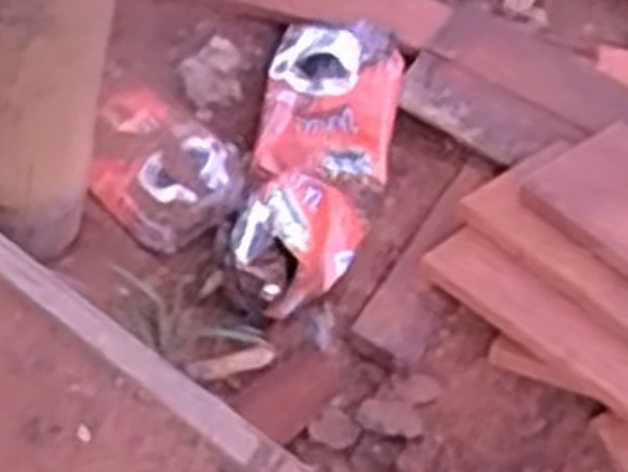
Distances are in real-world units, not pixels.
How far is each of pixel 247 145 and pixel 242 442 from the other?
0.778 feet

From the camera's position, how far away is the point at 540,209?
0.570 meters

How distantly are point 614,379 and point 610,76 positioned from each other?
208 mm

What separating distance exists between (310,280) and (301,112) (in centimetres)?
10.8

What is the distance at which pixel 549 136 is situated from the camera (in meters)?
0.633

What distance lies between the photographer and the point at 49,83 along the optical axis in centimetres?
48.2

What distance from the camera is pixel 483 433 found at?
0.561 metres

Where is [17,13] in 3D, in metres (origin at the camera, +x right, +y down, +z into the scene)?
(-0.102, -0.077, 0.444)

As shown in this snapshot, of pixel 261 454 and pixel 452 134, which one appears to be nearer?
pixel 261 454

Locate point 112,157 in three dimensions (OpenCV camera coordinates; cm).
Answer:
(-10.0, -3.9, 63.8)

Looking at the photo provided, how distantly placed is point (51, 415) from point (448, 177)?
26.0cm

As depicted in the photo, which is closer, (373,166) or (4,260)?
(4,260)

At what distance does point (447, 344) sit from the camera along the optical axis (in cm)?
58.7

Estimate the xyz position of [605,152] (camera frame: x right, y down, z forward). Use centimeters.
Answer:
(13.2, -3.8, 58.4)

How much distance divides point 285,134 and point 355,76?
45 millimetres

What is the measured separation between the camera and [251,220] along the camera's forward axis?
58.0 centimetres

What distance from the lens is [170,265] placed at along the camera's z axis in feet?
2.035

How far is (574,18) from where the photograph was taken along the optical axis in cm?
71.4

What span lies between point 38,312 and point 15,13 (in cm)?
11.8

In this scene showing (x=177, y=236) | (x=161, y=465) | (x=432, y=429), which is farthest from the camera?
(x=177, y=236)

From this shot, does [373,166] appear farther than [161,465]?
Yes

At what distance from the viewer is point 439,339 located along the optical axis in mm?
587

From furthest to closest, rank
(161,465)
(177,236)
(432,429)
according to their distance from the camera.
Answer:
(177,236), (432,429), (161,465)
